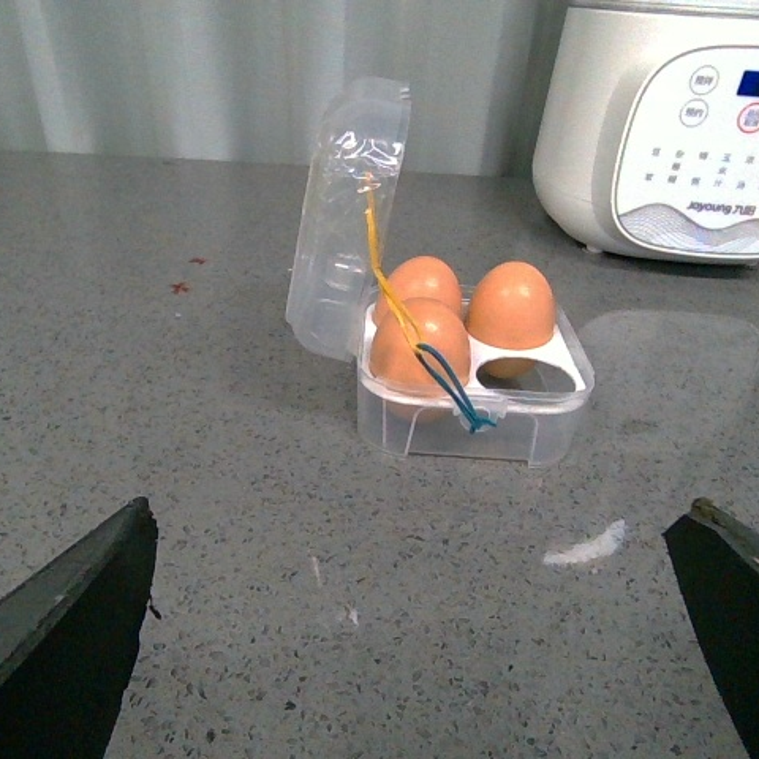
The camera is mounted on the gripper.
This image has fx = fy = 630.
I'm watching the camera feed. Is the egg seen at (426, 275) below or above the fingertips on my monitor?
The egg seen at (426, 275) appears above the fingertips in the image.

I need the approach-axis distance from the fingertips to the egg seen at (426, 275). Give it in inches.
Close to 7.8 inches.

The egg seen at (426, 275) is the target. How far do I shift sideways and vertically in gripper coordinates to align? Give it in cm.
Shift 2.4 centimeters to the right and 3.1 centimeters down.

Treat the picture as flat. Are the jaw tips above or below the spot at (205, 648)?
In the picture, the jaw tips are above the spot at (205, 648).

